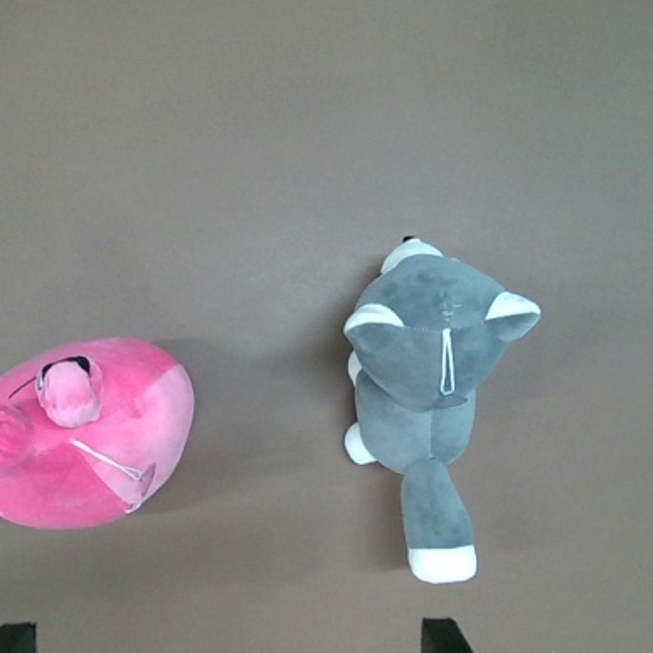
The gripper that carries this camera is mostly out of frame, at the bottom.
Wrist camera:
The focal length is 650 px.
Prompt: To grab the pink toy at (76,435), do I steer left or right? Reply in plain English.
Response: Measured against the claw, the pink toy at (76,435) lies left.

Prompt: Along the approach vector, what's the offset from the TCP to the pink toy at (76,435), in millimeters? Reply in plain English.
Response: The approach-axis offset between the TCP and the pink toy at (76,435) is 293 millimeters.

